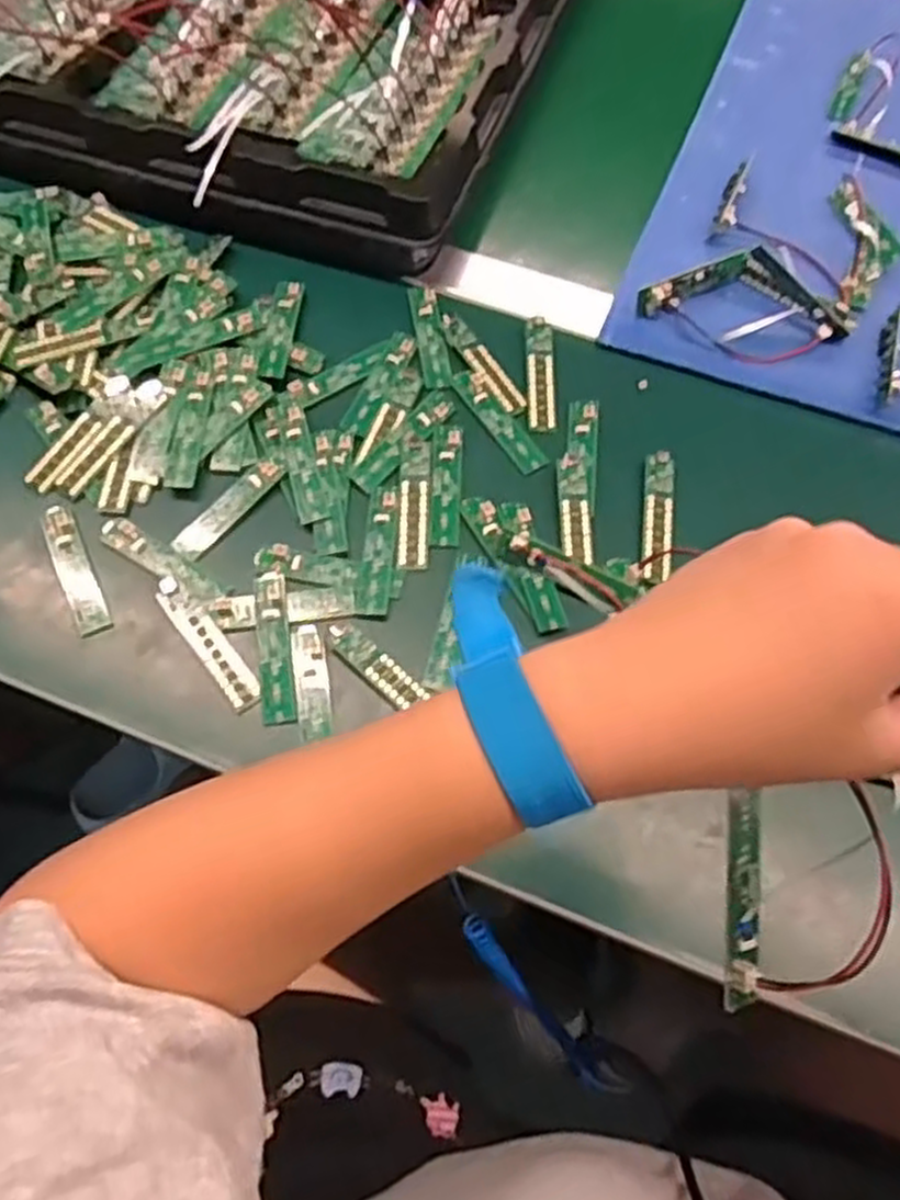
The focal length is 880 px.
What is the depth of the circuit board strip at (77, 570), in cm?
49.5
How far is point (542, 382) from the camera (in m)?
0.555
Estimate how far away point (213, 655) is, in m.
0.473
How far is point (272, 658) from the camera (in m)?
0.471
